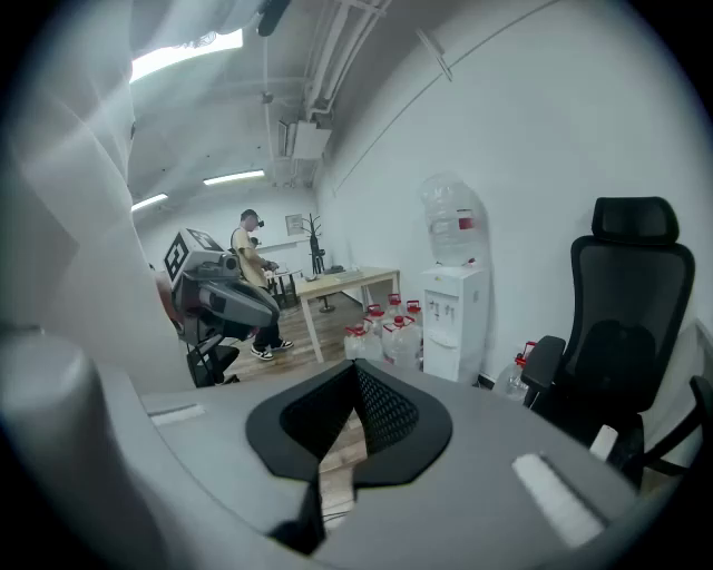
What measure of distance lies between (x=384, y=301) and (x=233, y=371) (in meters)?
1.93

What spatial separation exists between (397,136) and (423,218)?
79.5cm

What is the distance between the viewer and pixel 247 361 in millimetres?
1674

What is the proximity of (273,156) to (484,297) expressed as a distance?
3818 mm

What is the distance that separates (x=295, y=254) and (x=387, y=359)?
4183 mm

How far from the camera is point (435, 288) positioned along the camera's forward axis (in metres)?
0.88

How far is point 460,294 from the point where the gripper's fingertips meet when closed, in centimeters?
79.9

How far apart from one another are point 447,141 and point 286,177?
13.899 feet

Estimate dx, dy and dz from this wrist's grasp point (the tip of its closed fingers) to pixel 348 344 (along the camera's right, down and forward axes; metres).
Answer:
(-0.047, 0.390, 1.010)

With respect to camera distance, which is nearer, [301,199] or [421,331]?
[421,331]

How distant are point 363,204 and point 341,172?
93.9cm

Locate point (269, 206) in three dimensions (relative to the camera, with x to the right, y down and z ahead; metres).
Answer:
(-2.419, -2.059, 4.165)

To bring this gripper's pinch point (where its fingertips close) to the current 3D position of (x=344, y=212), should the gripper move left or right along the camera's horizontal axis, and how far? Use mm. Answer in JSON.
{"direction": "left", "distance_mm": 180}

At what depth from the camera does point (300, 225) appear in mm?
4580

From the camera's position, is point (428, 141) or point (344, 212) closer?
point (428, 141)

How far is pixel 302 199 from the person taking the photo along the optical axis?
4.49 m

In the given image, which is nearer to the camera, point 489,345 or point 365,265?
point 489,345

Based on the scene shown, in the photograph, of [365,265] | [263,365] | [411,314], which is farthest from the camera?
[365,265]

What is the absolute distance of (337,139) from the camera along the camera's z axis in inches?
90.92

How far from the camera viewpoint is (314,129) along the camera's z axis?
1903 millimetres

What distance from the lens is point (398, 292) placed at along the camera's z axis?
1691 millimetres

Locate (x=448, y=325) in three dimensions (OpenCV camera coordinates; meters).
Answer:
(0.520, 0.255, 0.862)

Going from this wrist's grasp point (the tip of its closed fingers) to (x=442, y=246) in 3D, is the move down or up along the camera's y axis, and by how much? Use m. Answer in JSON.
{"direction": "up", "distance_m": 0.232}

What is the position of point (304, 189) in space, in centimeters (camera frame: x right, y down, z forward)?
(-150.4, -266.1, 448.0)

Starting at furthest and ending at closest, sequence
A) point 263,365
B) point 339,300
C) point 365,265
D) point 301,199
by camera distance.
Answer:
point 301,199
point 339,300
point 365,265
point 263,365

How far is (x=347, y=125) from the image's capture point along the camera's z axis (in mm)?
1881

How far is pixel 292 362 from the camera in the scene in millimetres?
1623
